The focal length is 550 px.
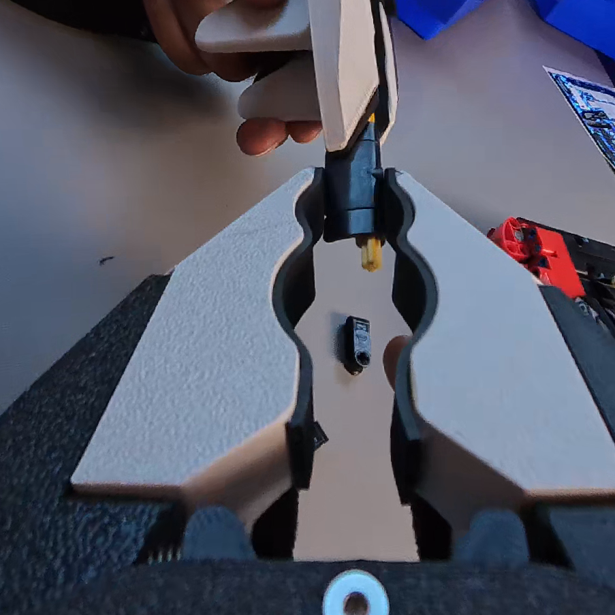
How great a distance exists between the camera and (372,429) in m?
0.214

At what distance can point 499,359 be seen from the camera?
0.260ft

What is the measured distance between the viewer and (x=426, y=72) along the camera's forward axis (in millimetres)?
366

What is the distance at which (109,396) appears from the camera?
80 mm

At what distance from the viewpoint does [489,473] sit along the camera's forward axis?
67 mm

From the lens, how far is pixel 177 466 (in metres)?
0.071

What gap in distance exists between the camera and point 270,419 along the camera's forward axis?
75 millimetres

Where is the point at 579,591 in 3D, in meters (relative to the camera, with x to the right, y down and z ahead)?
(0.026, 0.026, 0.053)

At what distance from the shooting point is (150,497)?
0.069 meters

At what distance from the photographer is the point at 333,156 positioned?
144 millimetres
